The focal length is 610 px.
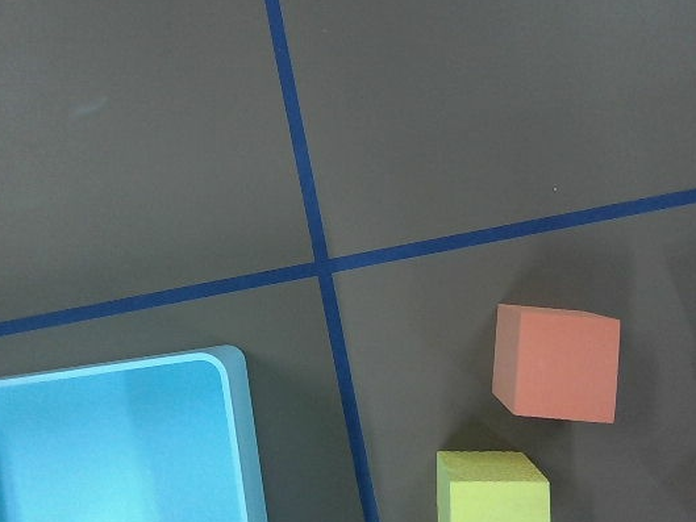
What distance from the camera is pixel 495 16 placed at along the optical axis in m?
0.48

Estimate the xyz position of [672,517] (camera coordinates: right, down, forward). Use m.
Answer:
(0.257, 0.203, 0.488)

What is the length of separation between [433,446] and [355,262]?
15.8 cm

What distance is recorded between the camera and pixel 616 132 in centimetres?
48.1

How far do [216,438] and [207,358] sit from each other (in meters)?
0.14

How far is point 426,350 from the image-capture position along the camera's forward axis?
0.48 meters

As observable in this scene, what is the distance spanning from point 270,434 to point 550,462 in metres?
0.22

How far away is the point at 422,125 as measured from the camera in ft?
1.58

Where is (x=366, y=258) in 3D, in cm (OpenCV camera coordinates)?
(1.5, -0.2, 48.3)

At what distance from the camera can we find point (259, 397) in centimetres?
48.6

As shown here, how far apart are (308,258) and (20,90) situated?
269 millimetres

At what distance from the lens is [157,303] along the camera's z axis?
1.595 ft

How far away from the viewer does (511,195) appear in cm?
48.2

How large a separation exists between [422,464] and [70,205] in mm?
349

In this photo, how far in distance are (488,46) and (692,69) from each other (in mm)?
162

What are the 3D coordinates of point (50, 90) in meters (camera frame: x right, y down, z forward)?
(-0.239, -0.137, 0.485)

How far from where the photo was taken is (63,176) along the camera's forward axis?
0.48m

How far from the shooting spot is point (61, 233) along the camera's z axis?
0.49m
